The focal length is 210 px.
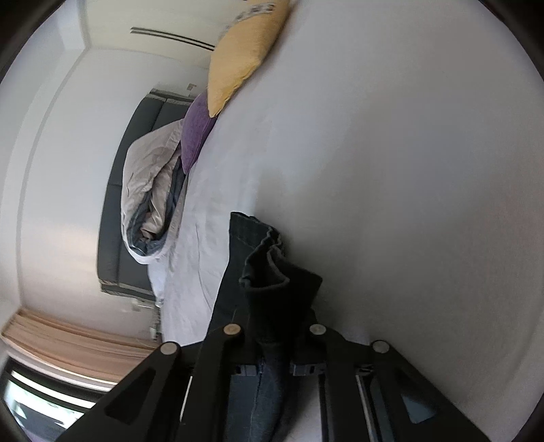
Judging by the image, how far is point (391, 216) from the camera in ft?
0.353

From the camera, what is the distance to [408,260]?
0.307 feet

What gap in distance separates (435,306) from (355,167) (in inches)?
4.22

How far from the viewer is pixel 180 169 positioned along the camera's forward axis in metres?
0.981

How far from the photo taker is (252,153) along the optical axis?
31.0 centimetres

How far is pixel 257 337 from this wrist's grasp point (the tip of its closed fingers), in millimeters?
49

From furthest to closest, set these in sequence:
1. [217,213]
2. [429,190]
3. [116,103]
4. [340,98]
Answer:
[116,103] → [217,213] → [340,98] → [429,190]

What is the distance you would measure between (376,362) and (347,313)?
0.060 m

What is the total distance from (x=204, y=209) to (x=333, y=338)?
1.642 feet

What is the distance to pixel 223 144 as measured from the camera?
0.493 meters

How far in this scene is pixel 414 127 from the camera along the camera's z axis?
0.318ft

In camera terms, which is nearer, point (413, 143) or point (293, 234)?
point (413, 143)

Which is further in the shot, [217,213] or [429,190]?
[217,213]

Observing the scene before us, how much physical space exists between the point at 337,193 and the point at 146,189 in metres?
1.016

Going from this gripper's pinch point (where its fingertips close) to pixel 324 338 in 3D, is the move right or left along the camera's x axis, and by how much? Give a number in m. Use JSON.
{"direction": "right", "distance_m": 0.020}

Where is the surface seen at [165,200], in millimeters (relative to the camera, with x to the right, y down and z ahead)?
(-528, -165, 926)

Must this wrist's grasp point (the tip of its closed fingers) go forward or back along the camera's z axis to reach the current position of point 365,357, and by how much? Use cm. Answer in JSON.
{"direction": "back", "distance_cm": 6.5}

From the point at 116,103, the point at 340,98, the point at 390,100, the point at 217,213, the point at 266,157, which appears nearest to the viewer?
the point at 390,100

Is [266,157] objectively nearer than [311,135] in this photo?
No

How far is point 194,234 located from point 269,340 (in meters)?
0.569

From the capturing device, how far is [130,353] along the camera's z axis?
1.439 m

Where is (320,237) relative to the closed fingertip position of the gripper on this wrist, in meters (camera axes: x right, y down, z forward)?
(0.036, -0.034, 0.026)

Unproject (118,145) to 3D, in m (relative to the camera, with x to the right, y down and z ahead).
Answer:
(-1.521, -0.875, 1.494)

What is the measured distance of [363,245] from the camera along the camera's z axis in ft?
0.399

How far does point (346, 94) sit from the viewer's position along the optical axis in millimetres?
154

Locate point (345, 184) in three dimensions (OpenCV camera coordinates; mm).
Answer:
(54, -37, 143)

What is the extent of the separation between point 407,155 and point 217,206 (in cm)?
37.1
